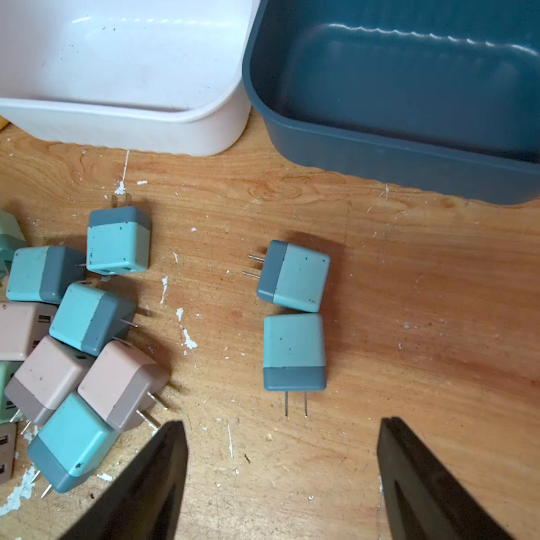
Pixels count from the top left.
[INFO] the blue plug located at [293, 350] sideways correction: right: 0.006 m
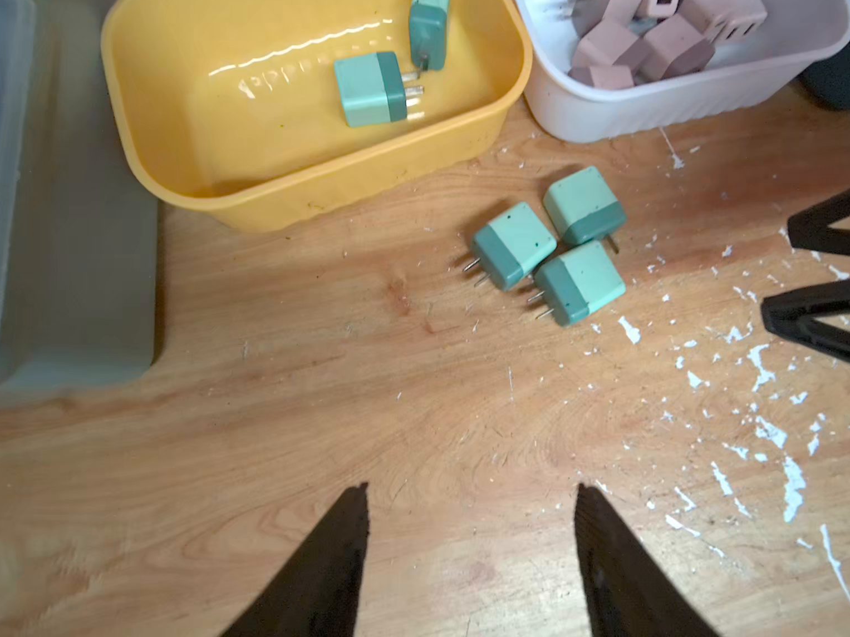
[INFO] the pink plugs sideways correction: right: 0.163 m
